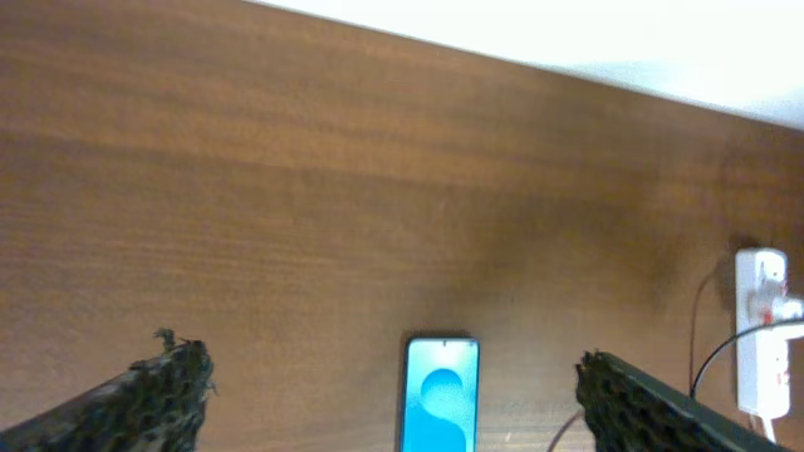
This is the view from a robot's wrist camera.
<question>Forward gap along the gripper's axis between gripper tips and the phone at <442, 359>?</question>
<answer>Roughly 225 millimetres</answer>
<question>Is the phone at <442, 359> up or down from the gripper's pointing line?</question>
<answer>Down</answer>
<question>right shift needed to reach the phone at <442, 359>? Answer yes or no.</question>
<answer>Yes</answer>
